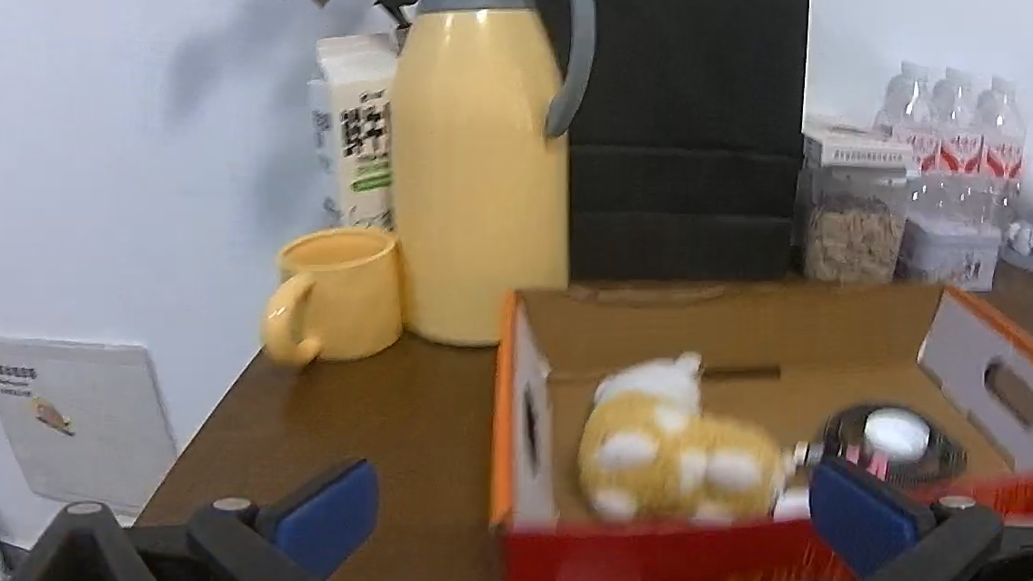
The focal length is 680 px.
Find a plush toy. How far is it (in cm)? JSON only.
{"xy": [652, 457], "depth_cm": 31.4}
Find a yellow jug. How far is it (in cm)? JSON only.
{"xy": [480, 105], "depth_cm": 45.5}
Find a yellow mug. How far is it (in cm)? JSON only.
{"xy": [334, 305], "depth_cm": 47.3}
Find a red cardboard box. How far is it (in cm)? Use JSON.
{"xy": [788, 355], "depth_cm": 47.8}
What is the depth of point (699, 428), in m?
0.328
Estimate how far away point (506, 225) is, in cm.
49.1
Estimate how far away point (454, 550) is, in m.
0.316
